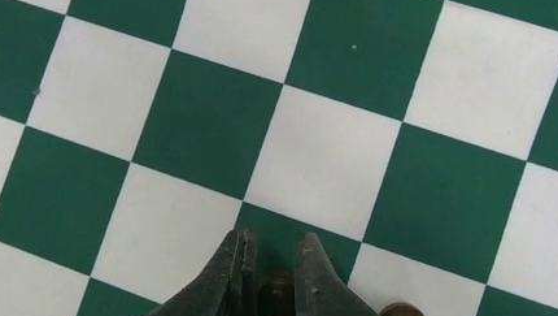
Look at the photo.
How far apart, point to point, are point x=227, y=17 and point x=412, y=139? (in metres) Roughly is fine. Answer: 0.07 m
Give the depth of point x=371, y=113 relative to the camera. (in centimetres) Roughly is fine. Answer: 17 cm
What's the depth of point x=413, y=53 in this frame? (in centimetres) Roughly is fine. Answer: 17 cm
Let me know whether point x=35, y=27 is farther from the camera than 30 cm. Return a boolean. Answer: false
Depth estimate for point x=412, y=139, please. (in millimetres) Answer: 163 mm
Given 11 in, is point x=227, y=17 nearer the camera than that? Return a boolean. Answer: true
